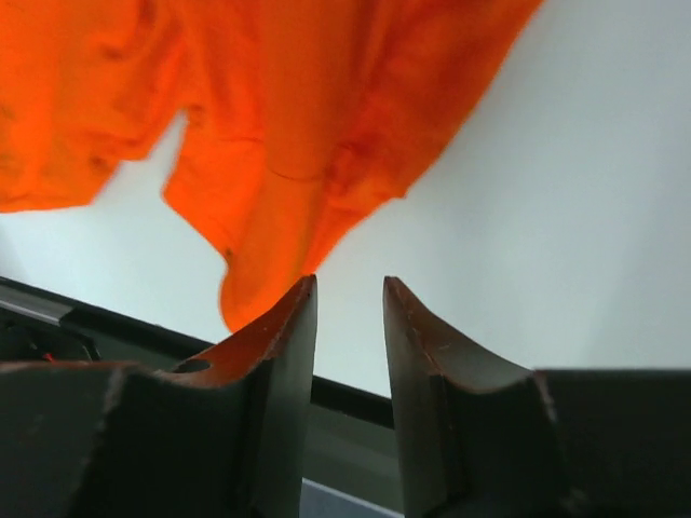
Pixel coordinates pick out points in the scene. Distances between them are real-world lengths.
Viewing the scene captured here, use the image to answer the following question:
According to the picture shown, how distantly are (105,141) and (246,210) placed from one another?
0.127 metres

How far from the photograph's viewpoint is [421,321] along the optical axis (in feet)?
0.325

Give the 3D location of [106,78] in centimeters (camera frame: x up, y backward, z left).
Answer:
(11.5, -27.5, 17.1)

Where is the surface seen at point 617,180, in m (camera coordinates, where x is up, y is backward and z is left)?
(0.035, -0.211, -0.134)

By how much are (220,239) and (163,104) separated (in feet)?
0.338

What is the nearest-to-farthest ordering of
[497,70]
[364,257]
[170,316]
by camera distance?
1. [497,70]
2. [364,257]
3. [170,316]

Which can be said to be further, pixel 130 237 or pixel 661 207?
pixel 130 237

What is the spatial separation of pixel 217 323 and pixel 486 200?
0.849ft

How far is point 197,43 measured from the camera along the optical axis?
0.232 meters

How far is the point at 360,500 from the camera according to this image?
15.82 inches

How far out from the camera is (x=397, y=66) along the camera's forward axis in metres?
0.216

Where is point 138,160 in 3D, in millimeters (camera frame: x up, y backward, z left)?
(67, -309, 167)

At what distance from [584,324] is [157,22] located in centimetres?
32.0

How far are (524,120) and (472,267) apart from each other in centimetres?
9.1

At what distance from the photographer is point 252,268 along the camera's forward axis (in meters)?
0.299

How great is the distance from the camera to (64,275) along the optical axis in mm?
420

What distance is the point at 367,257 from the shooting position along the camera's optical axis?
0.282m

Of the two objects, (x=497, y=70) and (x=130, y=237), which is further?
(x=130, y=237)

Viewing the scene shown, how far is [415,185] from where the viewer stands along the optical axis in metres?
0.248

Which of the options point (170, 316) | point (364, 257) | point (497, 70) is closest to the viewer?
point (497, 70)

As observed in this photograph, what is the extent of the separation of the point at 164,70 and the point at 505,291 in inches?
10.31

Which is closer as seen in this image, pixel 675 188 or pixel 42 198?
pixel 675 188

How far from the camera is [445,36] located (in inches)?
7.93
